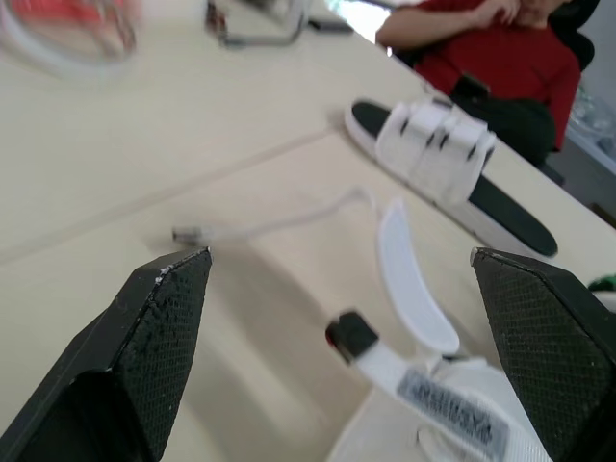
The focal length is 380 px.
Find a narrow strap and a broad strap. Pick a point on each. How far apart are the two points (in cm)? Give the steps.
Narrow strap: pixel (381, 363), depth ~ 14.4 cm
Broad strap: pixel (415, 275), depth ~ 19.0 cm
Gap in the image plane ~ 3.8 cm
Depth gap = 19.0 - 14.4 = 4.6 cm
Total distance = sqrt(gap in the image plane**2 + depth gap**2) = sqrt(3.8**2 + 4.6**2) = 6.0 cm
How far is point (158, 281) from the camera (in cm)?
7.2
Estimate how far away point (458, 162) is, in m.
0.361
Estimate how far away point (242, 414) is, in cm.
16.8
